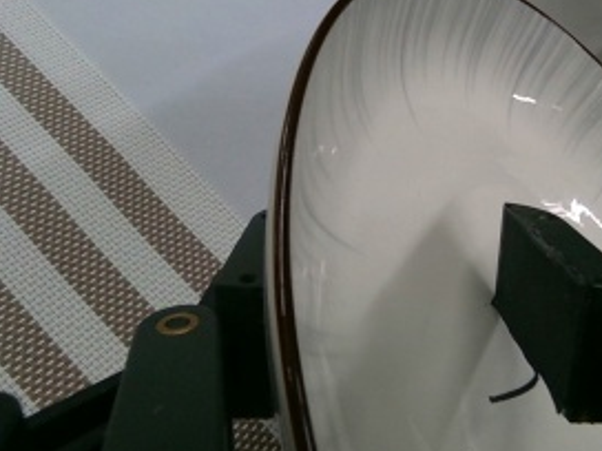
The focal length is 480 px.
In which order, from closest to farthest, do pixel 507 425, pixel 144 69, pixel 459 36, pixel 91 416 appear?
pixel 91 416
pixel 507 425
pixel 459 36
pixel 144 69

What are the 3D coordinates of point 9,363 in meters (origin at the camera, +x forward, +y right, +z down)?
(0.126, -0.070, 0.033)

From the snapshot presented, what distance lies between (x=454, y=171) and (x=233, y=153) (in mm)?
74

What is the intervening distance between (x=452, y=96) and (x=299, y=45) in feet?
0.230

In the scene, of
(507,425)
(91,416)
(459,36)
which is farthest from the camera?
(459,36)

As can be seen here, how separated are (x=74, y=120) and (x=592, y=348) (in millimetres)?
154

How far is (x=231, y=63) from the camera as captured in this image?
182mm

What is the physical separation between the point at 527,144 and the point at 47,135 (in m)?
0.160

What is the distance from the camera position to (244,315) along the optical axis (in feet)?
0.243

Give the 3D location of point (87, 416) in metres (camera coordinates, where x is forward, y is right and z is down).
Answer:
(0.068, -0.028, 0.026)

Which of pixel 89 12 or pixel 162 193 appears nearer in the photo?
pixel 162 193

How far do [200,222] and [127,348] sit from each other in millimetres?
41

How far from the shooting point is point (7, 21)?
0.168m

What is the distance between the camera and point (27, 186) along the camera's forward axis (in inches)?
5.74

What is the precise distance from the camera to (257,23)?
19.4 cm

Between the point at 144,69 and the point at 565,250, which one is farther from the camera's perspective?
the point at 144,69

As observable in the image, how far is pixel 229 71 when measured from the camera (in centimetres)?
18.0

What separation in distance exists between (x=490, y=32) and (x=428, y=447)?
0.428 feet

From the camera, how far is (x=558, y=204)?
0.169 m

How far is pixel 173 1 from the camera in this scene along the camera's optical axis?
7.43 inches

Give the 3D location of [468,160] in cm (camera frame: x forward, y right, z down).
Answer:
(15.7, 5.7, -2.2)

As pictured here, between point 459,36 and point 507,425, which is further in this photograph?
point 459,36

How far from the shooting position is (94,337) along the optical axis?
0.435 feet
